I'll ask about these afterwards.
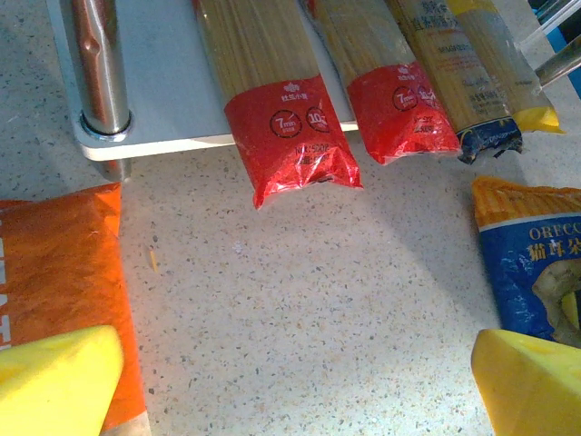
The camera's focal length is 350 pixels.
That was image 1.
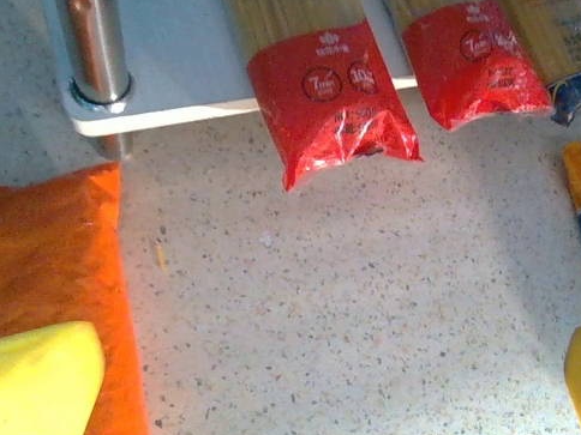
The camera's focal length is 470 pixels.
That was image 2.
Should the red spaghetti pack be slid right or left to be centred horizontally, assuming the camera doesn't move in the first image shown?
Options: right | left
left
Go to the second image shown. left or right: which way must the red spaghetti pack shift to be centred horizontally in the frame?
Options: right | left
left
